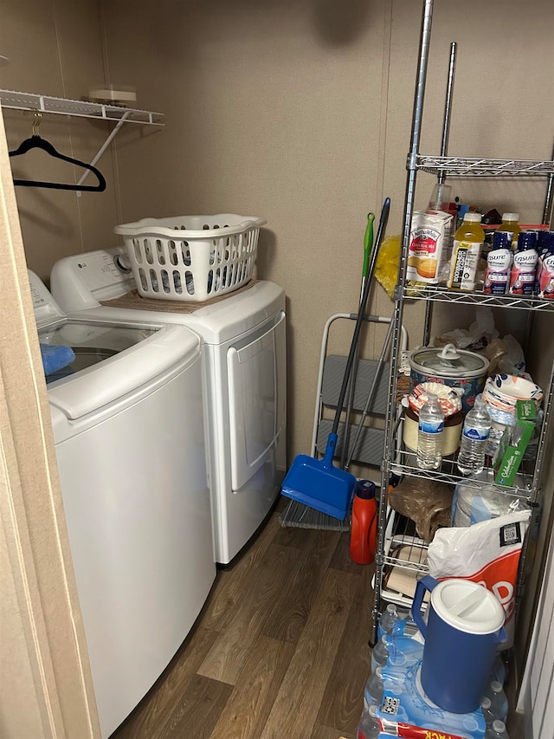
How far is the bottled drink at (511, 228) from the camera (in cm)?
145.0
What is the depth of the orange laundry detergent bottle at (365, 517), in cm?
203.1
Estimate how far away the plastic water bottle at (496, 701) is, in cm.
138.5
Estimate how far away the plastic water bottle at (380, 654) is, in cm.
151.9
